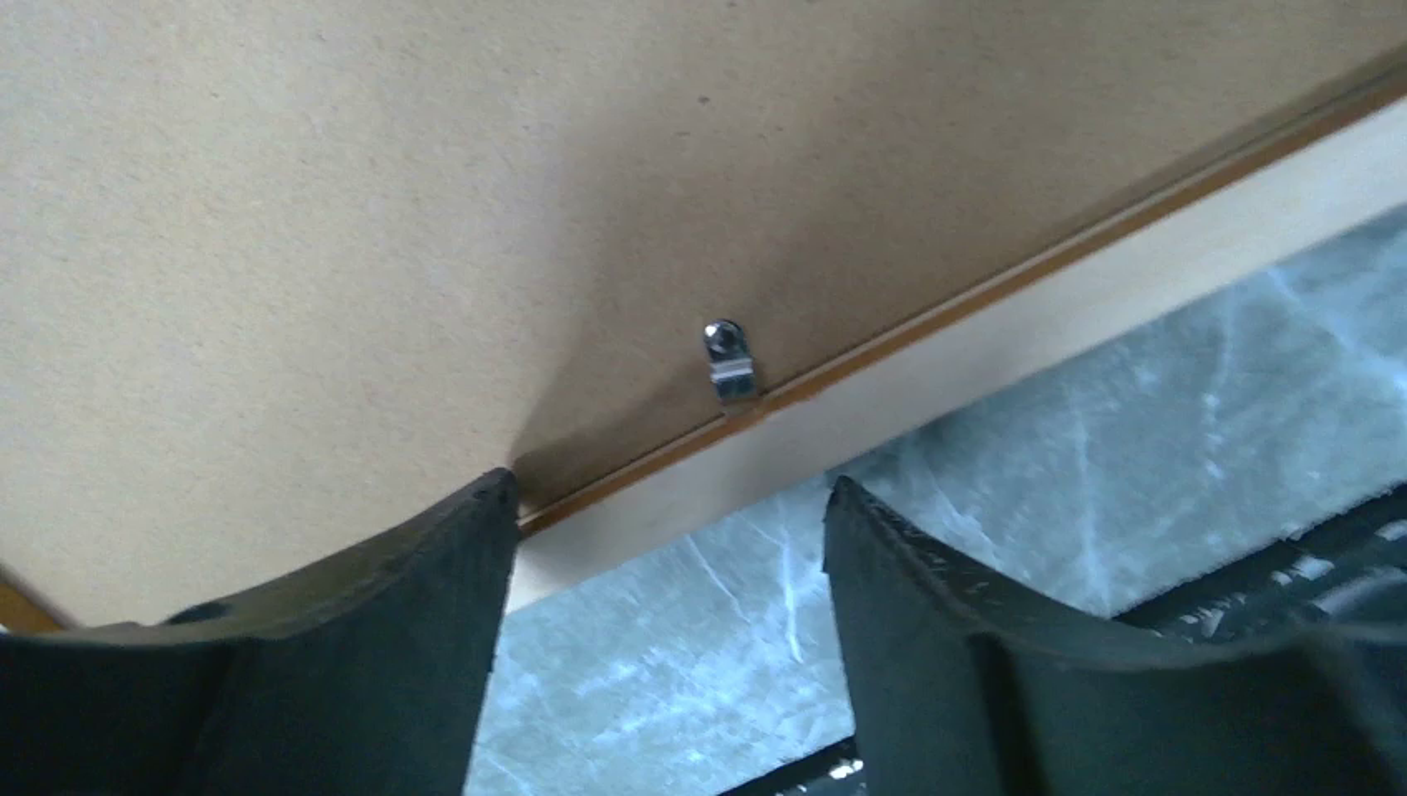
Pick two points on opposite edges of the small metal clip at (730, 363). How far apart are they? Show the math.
Real span ≈ 1.7 cm
Edges: (721, 318), (739, 408)
Span in pixels = √((739 − 721)² + (408 − 318)²) = 92 px
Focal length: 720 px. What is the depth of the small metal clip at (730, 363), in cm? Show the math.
Depth = focal length × real span / span in pixels = 720 × 1.7 / 92 = 13.3 cm
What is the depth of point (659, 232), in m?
0.125
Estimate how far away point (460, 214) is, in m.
0.126
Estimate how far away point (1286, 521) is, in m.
0.149
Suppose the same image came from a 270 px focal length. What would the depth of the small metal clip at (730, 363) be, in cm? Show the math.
Depth = focal length × real span / span in pixels = 270 × 1.7 / 92 = 5.0 cm
